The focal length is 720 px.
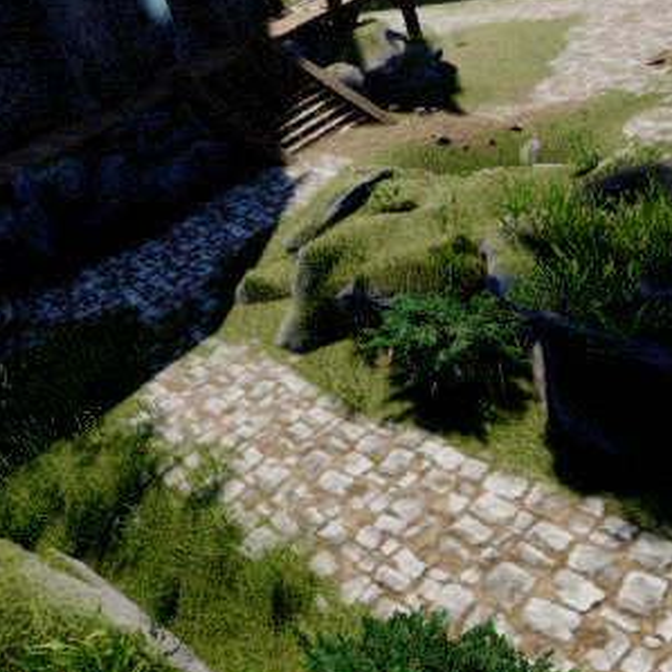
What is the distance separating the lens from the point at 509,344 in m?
9.34

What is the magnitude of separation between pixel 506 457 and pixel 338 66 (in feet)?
50.6

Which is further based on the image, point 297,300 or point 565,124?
point 565,124

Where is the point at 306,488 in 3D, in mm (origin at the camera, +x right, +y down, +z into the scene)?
(-387, 1713, 8433)

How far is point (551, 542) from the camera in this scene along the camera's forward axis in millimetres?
6895

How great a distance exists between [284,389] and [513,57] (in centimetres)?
1972

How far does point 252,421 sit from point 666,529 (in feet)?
16.6

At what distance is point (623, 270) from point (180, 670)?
5524 mm

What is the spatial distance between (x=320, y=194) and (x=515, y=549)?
32.1 feet

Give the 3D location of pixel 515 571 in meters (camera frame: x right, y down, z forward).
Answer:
(1.51, 2.03, 6.76)

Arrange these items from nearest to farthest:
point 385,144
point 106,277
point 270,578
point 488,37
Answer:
1. point 270,578
2. point 106,277
3. point 385,144
4. point 488,37

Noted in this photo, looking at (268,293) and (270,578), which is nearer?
(270,578)

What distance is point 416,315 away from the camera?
9430 millimetres

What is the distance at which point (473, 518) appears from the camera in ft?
24.2

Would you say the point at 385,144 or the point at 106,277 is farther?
the point at 385,144

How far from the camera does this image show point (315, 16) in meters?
21.6

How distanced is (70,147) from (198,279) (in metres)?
6.70

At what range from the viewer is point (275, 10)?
24.1 m

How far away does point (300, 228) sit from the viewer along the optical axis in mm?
14195

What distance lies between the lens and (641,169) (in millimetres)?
10311

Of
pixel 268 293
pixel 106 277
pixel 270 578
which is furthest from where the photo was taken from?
pixel 106 277

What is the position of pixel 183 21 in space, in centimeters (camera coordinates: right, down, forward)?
(-559, -1147, 2474)

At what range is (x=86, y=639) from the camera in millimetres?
4556
